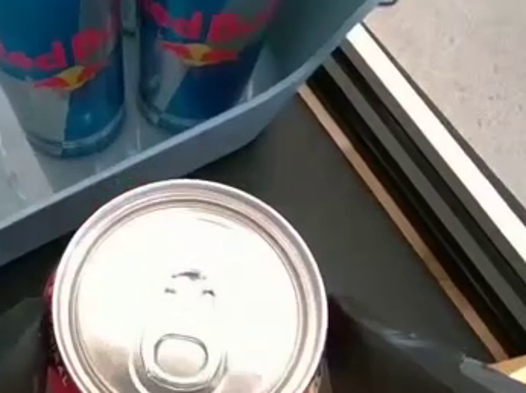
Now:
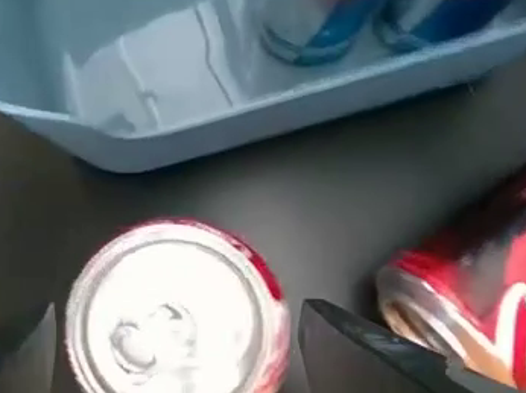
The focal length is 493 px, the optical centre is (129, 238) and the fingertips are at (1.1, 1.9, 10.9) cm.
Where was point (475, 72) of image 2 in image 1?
[249, 134]
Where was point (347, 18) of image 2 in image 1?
[98, 105]
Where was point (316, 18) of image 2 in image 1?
[60, 114]
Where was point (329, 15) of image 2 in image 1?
[68, 110]
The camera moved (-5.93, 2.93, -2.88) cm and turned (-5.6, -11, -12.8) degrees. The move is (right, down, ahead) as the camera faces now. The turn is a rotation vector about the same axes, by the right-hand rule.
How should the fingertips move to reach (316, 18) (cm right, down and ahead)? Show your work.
In image 1: (60, 114)
Lens distortion: small
Corrected for the turn = (60, 114) rotated by (5.6, 11, 12.8) degrees = (189, 60)
Parallax in x = 189 - 316 = -127 px
Pixels from centre = 189 - 129 = 60 px
Depth = (focal length × move right - pixels from centre × move ahead) / parallax = (493 × (-5.93) - 60 × (-2.88)) / (-127) = (-2923.49 - (-172.8)) / (-127) = -2750.69 / (-127) = 21.7 cm
Right of the camera = (x - centre x) × depth / focal length = (316 - 129) × 21.7 / 493 = 8.2 cm
Down from the camera = (y - centre y) × depth / focal length = (18 - 238) × 21.7 / 493 = -9.7 cm
From the fingertips = (right, down, depth) - fingertips = (8.2, -9.7, 21.7) - (1.1, 1.9, 10.9) = (7.1, -11.6, 10.8) cm
Between the fingers? no
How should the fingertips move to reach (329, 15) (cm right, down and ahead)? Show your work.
In image 1: (68, 110)
Lens distortion: small
Corrected for the turn = (68, 110) rotated by (5.6, 11, 12.8) degrees = (198, 57)
Parallax in x = 198 - 329 = -131 px
Pixels from centre = 198 - 129 = 69 px
Depth = (focal length × move right - pixels from centre × move ahead) / parallax = (493 × (-5.93) - 69 × (-2.88)) / (-131) = (-2923.49 - (-198.72)) / (-131) = -2724.77 / (-131) = 20.8 cm
Right of the camera = (x - centre x) × depth / focal length = (329 - 129) × 20.8 / 493 = 8.4 cm
Down from the camera = (y - centre y) × depth / focal length = (15 - 238) × 20.8 / 493 = -9.4 cm
From the fingertips = (right, down, depth) - fingertips = (8.4, -9.4, 20.8) - (1.1, 1.9, 10.9) = (7.3, -11.3, 9.9) cm
Between the fingers? no
